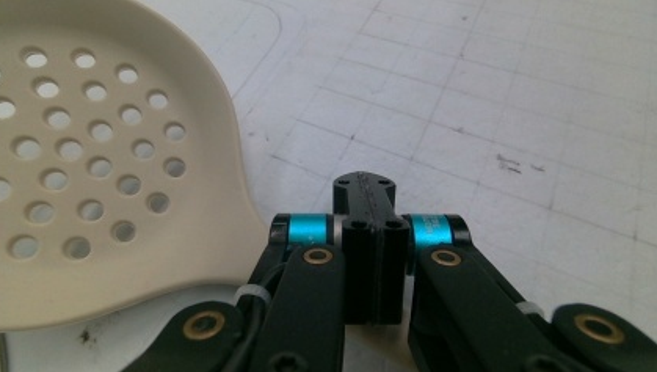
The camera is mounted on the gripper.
If you stretched a string from the perforated bowl @ (82,179) straight to the spot at (380,342), how long would it be?
Answer:
distance from the perforated bowl @ (82,179) to the spot at (380,342) is roughly 91 mm
Which one is more distant from the lens: the spot at (264,288) or the spot at (380,342)?
Answer:
Checking the spot at (264,288) against the spot at (380,342), the farther from the camera turns out to be the spot at (380,342).
Measure the straight-line distance from the spot at (359,18) to the spot at (264,288).
Answer:
The spot at (359,18) and the spot at (264,288) are 147 mm apart.
Kindly provide the distance between the spot at (159,156) and the spot at (168,231).
Answer:
In the real scene, the spot at (159,156) and the spot at (168,231) are separated by 23 mm, point to point.
So how far away from us is the spot at (458,248) in this picture?
Answer:
The camera is separated from the spot at (458,248) by 70 mm.
